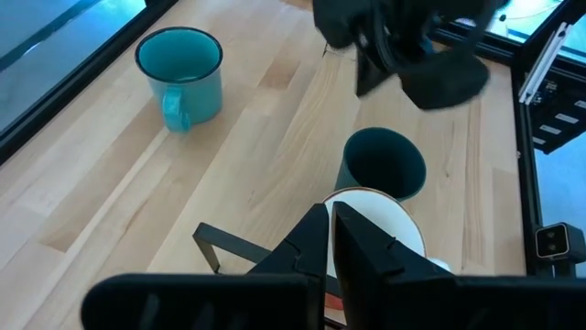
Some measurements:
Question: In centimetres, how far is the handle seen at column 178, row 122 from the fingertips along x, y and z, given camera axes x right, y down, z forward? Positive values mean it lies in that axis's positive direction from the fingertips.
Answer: (-16.7, -8.0, 28.4)

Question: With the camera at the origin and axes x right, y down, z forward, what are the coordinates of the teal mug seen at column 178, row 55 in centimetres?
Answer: (-18.1, -17.3, 45.3)

